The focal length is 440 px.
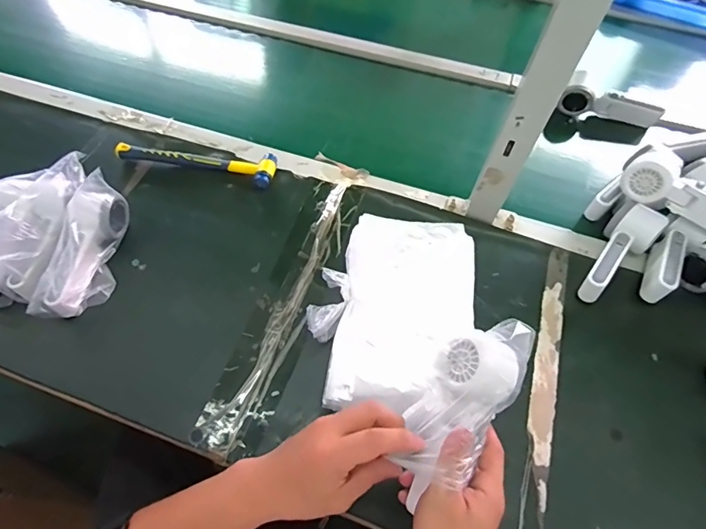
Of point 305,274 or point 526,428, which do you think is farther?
point 305,274

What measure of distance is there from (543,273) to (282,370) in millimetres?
367

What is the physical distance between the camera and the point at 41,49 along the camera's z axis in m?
0.86

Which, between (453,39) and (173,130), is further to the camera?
(453,39)

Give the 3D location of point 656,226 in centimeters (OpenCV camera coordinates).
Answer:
(39.6, -4.9, 59.7)

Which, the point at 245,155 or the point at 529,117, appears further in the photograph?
the point at 245,155

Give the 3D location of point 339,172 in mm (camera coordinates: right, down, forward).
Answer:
(-22, -144, 680)

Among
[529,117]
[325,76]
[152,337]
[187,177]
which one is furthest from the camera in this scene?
[325,76]

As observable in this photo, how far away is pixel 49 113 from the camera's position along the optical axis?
715 mm

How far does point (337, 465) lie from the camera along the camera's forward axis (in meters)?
0.33

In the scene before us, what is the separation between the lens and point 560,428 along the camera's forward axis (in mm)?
498

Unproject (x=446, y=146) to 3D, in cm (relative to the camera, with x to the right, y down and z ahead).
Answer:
(15.4, -19.7, 74.1)

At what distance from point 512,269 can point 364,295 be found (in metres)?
0.22

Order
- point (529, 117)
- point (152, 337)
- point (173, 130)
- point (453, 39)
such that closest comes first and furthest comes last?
point (529, 117), point (152, 337), point (173, 130), point (453, 39)

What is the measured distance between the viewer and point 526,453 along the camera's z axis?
1.589ft

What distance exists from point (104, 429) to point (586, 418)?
0.97 metres

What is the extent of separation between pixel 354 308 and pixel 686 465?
38.9cm

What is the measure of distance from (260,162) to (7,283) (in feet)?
1.18

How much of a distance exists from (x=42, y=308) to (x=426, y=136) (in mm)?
611

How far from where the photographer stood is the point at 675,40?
3.290 feet

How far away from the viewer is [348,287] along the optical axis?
0.52m

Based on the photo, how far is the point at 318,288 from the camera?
557mm

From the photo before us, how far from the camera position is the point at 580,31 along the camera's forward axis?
404mm
